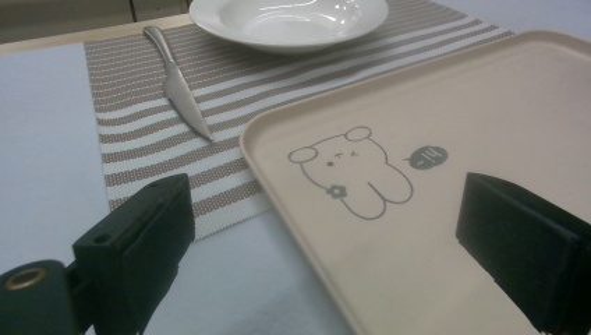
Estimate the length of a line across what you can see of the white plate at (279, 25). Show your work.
Physical size ≈ 16.8 cm
Edge pixels: (198, 26), (378, 26)
Size in pixels = 378 − 198 = 180 px
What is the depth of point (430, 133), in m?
0.227
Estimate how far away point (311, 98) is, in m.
0.239
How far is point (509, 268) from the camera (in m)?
0.074
